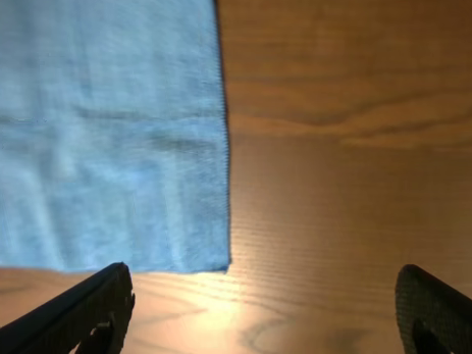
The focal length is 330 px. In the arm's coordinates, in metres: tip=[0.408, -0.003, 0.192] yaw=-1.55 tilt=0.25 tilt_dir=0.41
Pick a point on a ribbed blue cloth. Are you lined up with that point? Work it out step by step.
Ribbed blue cloth: pixel (83, 148)
Where the gripper would land: (283, 164)
Gap right in the image ≈ -0.189 m
Gap up in the image ≈ 0.010 m
Image right, in the arm's axes = (cos(yaw), sin(yaw)) = (cos(-1.55), sin(-1.55)) = (0.021, -1.000)
Image up, in the arm's axes = (-sin(yaw), cos(yaw)) = (1.000, 0.021)
Move = gap right × image right + gap up × image up = -0.189 × (0.021, -1.000) + 0.010 × (1.000, 0.021) = (0.006, 0.189) m
Goal = tip + move = (0.408, -0.003) + (0.006, 0.189) = (0.414, 0.186) m
Length of the move = √(0.006² + 0.189²) = 0.189 m
Lined up (within 0.02 m)? 0.189 ≥ 0.02, so no
